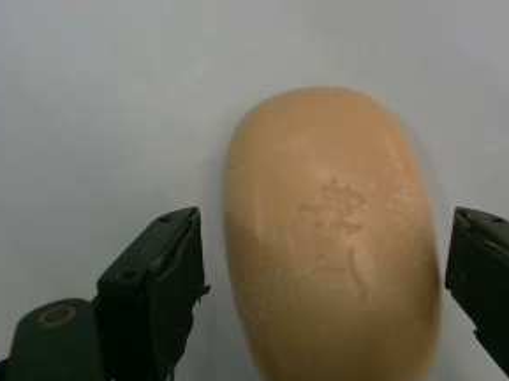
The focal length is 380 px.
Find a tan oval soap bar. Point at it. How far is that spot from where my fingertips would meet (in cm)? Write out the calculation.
Where the fingertips would meet: at (323, 233), depth ≈ 11.2 cm
Tan oval soap bar: at (331, 256), depth ≈ 8.5 cm
Ahead = object depth - fingertip depth = 8.5 - 11.2 = -2.7 cm
Right of the fingertips ≈ 0.0 cm
Down from the fingertips ≈ 0.3 cm
Total distance = √(ahead² + right² + down²) = √((-2.7)² + 0.0² + 0.3²) = 2.7 cm
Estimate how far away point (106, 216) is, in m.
0.127
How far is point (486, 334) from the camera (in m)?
0.081
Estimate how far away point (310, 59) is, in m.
0.134
